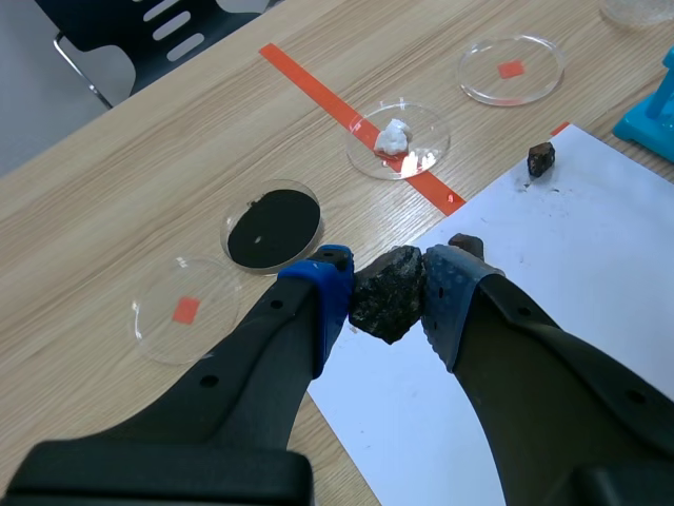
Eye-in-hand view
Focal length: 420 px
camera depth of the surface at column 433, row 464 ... 24.0 centimeters
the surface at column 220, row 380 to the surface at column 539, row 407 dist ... 6.2 centimeters
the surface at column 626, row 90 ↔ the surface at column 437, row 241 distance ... 21.2 centimeters
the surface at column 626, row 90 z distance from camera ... 34.2 centimeters
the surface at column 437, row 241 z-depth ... 30.9 centimeters
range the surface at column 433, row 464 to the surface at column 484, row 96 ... 30.5 centimeters
